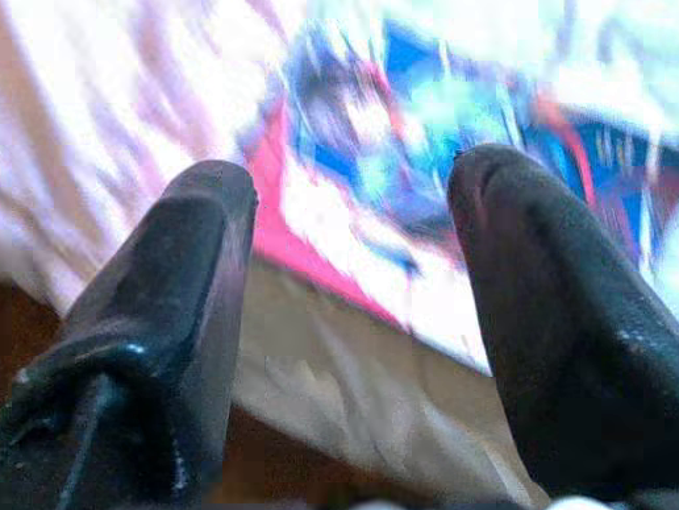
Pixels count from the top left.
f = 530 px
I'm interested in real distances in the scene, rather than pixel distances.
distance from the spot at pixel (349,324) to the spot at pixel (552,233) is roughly 226 mm
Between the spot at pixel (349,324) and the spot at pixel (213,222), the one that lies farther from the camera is the spot at pixel (349,324).
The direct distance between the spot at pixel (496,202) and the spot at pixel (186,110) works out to 218 mm.
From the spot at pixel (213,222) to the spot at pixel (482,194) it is 42 mm.
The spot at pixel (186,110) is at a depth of 261 mm.
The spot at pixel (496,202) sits 79 mm from the camera.
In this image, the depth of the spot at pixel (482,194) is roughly 84 mm.
